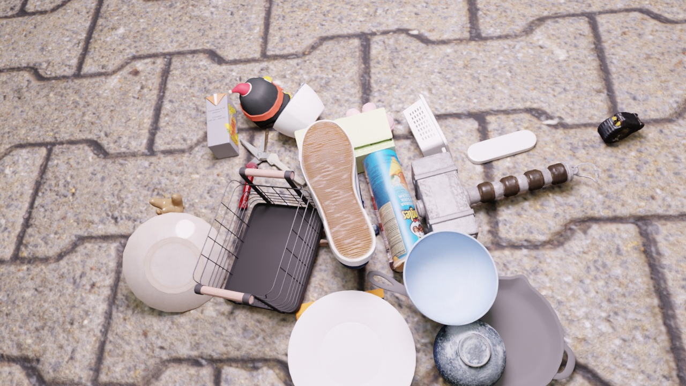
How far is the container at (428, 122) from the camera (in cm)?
97.9
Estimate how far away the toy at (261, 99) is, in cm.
105.8
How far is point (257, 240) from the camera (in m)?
0.821
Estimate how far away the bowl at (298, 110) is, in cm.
103.0
